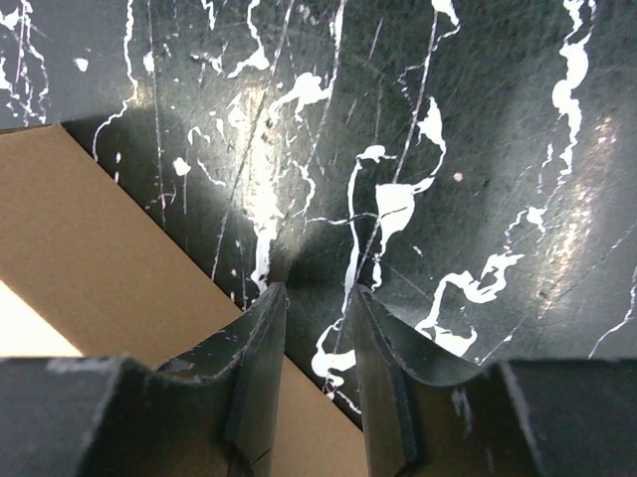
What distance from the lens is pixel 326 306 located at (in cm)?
15.7

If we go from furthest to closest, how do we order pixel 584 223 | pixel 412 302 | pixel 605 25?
1. pixel 412 302
2. pixel 584 223
3. pixel 605 25

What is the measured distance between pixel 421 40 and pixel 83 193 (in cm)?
12.7

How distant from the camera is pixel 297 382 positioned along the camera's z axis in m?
0.17

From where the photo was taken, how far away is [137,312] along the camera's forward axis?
0.13 meters

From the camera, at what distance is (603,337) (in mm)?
139

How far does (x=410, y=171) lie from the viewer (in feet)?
0.42

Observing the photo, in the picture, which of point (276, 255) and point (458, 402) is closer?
point (458, 402)

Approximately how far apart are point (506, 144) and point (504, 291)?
5.2 cm

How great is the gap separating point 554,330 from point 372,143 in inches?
3.75

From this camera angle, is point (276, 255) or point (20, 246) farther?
point (276, 255)

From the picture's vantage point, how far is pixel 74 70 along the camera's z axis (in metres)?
0.14

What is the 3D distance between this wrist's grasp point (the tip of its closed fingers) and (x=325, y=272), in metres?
0.009

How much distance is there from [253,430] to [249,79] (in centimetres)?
10.5

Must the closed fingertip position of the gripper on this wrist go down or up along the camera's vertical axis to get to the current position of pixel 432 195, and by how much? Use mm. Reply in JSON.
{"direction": "up", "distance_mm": 35}

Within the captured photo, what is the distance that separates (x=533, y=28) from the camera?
0.11m

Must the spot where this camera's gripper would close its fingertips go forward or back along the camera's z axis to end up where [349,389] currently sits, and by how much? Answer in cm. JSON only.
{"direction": "forward", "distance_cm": 2.3}

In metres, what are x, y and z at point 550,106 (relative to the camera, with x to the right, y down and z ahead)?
(0.067, -0.040, 0.114)

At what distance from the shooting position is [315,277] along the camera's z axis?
15.3cm

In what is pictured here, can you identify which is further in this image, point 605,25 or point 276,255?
point 276,255

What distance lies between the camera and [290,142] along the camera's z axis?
0.13 meters

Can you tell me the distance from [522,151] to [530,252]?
3.5 centimetres

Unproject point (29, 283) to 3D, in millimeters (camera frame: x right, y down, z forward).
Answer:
(-85, 12, 112)

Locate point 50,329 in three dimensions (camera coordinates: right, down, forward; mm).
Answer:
(-78, 25, 110)

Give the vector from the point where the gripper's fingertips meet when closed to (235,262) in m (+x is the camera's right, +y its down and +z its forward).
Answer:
(-0.033, -0.011, 0.009)

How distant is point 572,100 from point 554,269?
5.5 cm

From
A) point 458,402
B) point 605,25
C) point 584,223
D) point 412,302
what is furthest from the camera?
point 412,302
